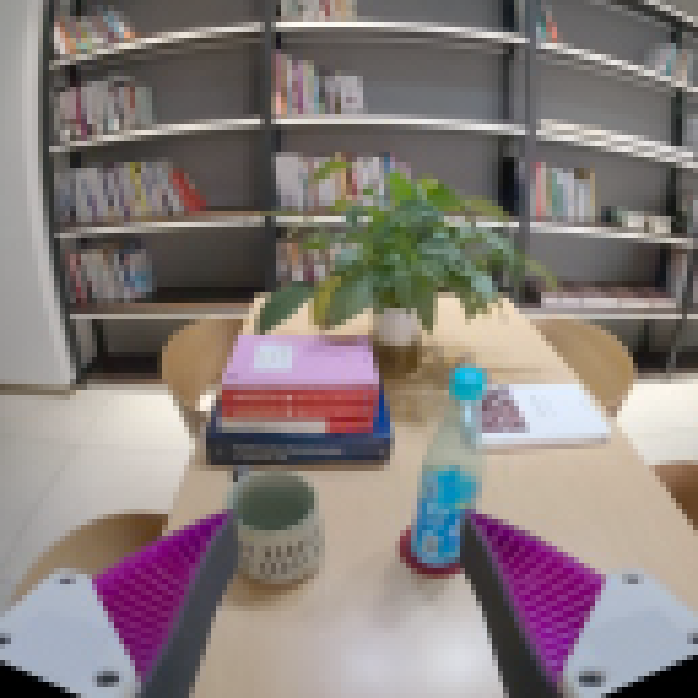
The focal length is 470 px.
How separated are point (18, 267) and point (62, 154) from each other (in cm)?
60.0

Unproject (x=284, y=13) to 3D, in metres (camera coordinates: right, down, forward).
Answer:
(-0.273, -1.425, 1.630)

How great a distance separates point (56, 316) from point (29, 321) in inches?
6.14

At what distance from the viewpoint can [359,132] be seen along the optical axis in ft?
6.614

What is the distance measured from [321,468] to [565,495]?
1.108 feet

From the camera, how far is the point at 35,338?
1995 mm

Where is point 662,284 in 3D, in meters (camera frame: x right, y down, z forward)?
(1.893, -0.375, 2.374)

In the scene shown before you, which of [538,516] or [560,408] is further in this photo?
[560,408]

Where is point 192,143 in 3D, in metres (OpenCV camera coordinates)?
(-0.746, -0.974, 2.014)

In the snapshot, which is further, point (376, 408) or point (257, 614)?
point (376, 408)

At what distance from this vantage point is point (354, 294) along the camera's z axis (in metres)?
0.722

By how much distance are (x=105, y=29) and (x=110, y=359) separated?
1779 mm

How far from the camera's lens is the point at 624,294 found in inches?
87.37

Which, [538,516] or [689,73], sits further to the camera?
[689,73]

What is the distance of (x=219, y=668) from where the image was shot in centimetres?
35.6

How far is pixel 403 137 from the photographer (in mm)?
2032

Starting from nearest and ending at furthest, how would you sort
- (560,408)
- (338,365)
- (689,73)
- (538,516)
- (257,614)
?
(257,614) → (538,516) → (338,365) → (560,408) → (689,73)

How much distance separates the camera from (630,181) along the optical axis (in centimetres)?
210.9

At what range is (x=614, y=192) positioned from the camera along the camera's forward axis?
2.140 m

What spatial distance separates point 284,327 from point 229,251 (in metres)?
1.341

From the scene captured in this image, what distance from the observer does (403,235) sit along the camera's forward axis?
0.747 m

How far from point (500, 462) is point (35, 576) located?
2.126 feet

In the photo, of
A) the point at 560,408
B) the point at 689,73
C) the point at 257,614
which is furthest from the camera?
the point at 689,73
